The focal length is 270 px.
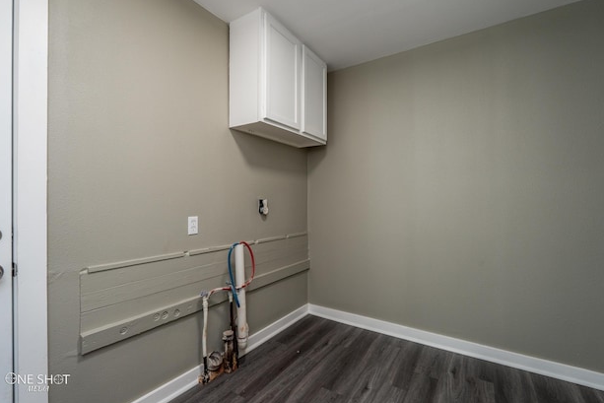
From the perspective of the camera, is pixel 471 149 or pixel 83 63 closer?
pixel 83 63

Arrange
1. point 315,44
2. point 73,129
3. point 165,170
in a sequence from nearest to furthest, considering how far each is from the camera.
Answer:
1. point 73,129
2. point 165,170
3. point 315,44

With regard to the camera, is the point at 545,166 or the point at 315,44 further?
the point at 315,44

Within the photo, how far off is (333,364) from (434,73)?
8.38 feet

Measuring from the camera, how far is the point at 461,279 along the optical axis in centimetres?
223

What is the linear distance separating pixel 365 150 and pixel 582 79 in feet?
5.22

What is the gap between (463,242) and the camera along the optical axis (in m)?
2.21

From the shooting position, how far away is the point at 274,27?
1.97 meters

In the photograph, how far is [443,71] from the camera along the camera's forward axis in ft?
7.49

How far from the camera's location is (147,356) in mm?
1589

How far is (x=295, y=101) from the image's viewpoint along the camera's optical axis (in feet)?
7.23

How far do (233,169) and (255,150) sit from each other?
1.03ft

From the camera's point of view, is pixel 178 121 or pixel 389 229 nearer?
pixel 178 121

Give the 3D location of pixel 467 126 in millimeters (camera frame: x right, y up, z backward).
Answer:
(1368, 620, -2187)

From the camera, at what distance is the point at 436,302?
233 cm

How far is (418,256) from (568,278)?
3.23ft

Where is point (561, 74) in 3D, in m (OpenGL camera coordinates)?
(1.85, 0.91, -1.88)

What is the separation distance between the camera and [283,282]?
265 centimetres

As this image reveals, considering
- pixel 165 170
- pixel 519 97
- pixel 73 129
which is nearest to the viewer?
pixel 73 129

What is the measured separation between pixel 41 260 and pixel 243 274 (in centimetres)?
114

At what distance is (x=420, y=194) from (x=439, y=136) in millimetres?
527

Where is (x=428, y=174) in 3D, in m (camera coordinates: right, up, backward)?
(1.12, 0.24, -2.35)

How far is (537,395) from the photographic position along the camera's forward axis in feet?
5.68
